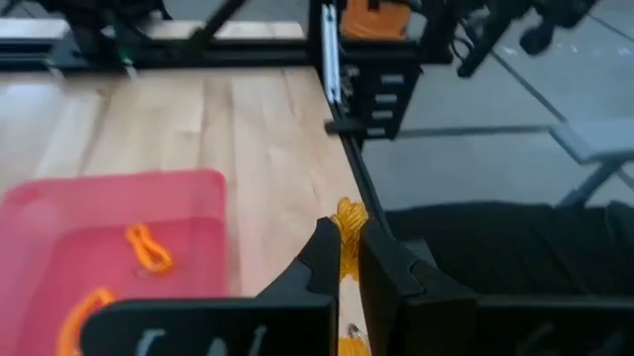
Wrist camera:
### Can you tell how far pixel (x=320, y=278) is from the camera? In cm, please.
6.6 cm

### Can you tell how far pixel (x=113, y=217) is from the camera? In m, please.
0.343 m

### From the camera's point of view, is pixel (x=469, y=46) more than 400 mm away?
yep

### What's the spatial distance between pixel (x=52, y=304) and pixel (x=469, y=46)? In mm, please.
713 mm

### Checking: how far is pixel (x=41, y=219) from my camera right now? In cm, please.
31.9 cm

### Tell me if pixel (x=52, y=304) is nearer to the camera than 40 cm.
yep

